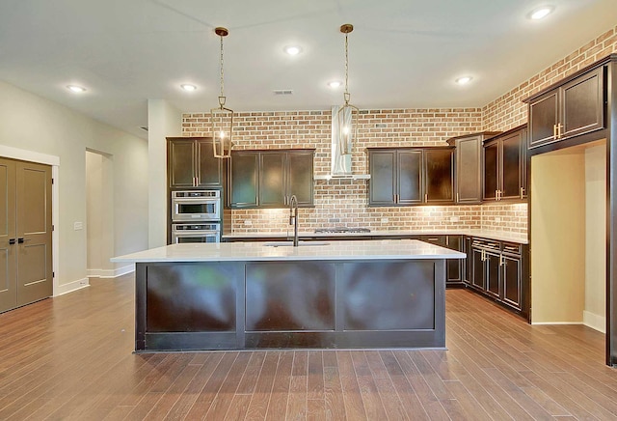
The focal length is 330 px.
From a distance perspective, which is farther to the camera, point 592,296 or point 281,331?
point 592,296

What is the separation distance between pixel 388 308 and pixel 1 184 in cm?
512

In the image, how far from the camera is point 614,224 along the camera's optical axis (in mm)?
2764

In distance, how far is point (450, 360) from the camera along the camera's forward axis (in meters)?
2.88

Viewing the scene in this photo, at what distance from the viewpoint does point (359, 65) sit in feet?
13.3

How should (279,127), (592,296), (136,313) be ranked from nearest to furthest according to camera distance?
(136,313) → (592,296) → (279,127)

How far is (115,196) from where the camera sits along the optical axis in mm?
6918

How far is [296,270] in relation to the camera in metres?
3.12

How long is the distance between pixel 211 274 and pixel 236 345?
69cm

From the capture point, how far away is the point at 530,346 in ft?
10.5

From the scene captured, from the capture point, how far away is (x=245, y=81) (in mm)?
4520

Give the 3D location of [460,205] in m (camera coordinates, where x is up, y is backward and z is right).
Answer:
(0.09, -5.54, 2.52)

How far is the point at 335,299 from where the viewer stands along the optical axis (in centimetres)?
311

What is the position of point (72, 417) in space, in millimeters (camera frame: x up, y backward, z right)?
(-1311, -2119, -1494)

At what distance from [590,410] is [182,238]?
480 centimetres

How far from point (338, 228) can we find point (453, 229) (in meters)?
2.02

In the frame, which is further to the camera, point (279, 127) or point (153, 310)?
point (279, 127)

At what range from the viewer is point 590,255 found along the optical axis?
3727mm

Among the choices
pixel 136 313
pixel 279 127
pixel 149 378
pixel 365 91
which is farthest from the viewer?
pixel 279 127

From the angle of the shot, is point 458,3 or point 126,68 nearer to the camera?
point 458,3

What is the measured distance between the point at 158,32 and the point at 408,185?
409 centimetres

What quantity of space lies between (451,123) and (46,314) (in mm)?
6733

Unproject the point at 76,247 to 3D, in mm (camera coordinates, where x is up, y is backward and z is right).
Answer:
(-642, -5777, -4008)
